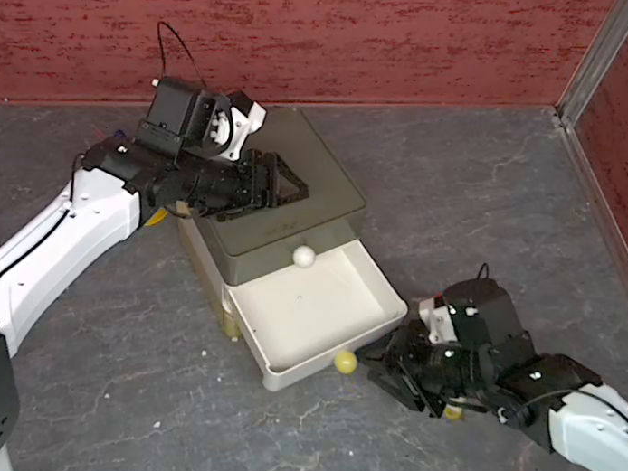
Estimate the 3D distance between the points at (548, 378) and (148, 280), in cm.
57.2
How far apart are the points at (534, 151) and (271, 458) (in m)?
0.72
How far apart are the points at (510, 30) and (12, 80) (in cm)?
90.6
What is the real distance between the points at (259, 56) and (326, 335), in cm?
53.3
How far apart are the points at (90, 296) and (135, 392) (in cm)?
16.5
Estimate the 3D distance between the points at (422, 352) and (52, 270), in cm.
45.2
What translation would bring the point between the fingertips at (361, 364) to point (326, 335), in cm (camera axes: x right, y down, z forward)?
-4.1, -3.1, 2.6
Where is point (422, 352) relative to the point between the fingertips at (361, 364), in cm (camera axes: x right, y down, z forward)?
5.2, -4.0, -8.6
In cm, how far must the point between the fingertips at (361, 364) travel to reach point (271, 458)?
16.7
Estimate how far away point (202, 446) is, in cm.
84.7
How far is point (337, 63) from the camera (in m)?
1.19
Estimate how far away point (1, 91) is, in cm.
125.7
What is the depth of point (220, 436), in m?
0.86
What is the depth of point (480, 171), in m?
1.15
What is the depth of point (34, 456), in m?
0.84
